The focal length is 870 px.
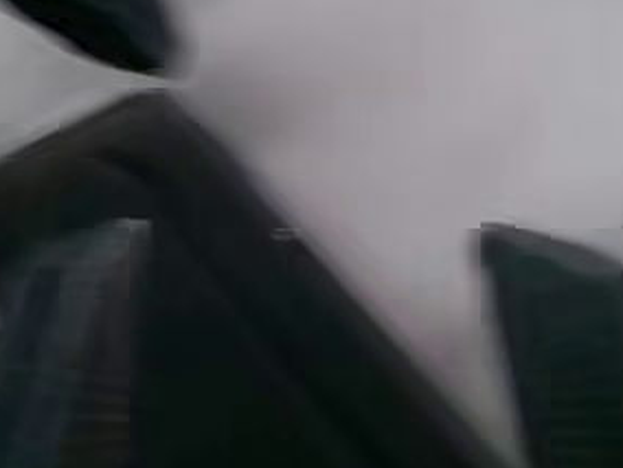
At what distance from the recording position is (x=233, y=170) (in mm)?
242

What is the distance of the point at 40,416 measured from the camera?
0.211 feet

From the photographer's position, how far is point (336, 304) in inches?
8.38

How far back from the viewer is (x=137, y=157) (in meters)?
0.241

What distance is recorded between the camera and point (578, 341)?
82 mm

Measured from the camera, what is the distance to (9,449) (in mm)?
62

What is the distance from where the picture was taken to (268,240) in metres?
0.225

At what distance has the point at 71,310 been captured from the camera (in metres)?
0.075

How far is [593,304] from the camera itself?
8.2cm
